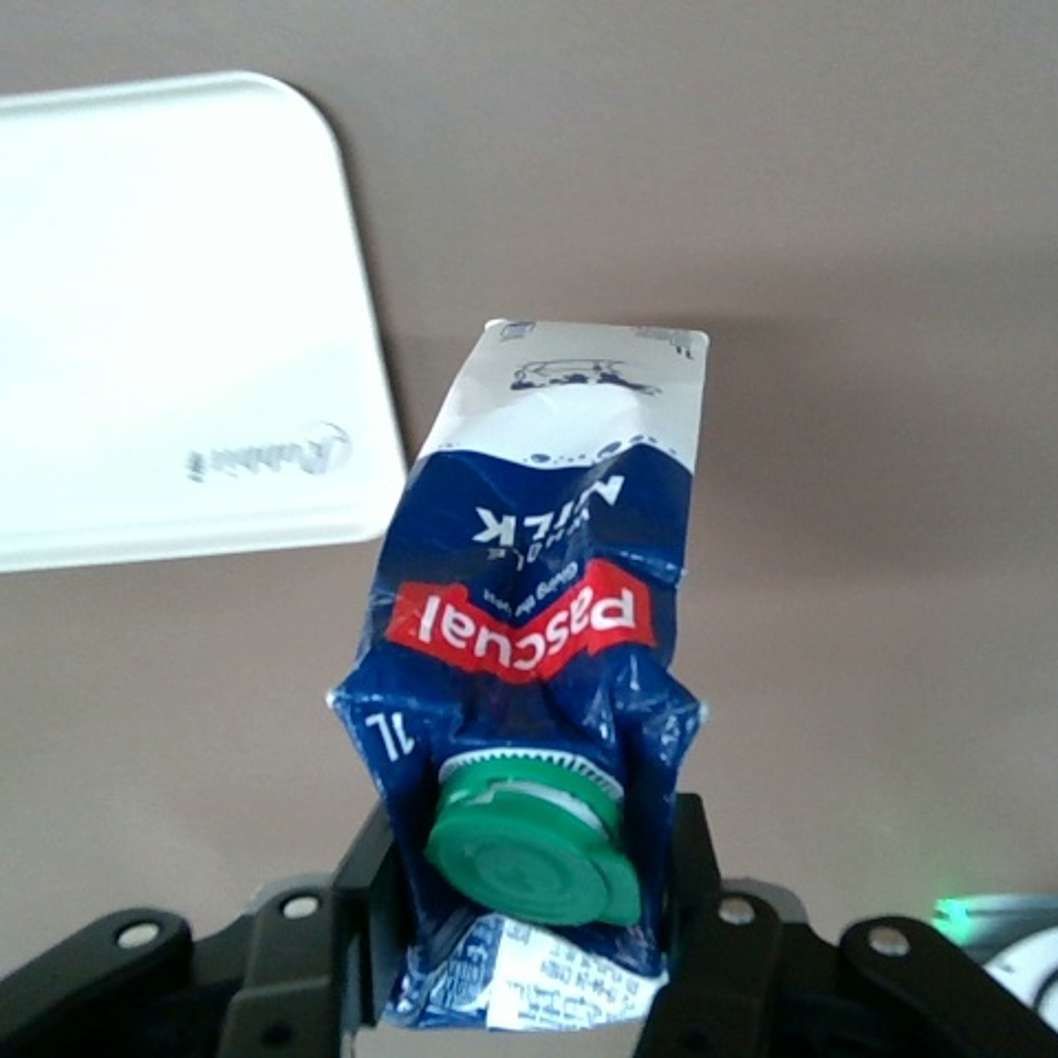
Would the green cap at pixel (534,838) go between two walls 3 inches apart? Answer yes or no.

Yes

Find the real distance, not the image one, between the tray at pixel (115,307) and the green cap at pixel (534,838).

15.2 inches

